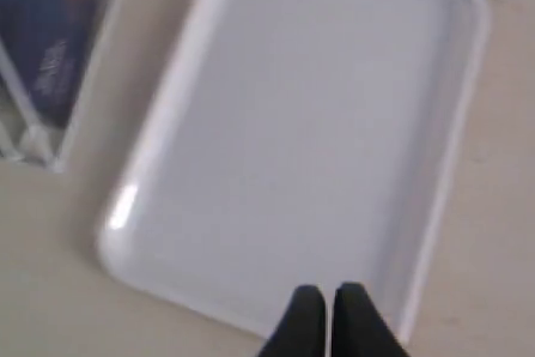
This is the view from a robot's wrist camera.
- Is the tray located at (301, 123) rightward of where the gripper currently is? True or false?
- False
- how far do the fingers have to go forward to get to the tray located at (301, 123)
- 27.1 cm
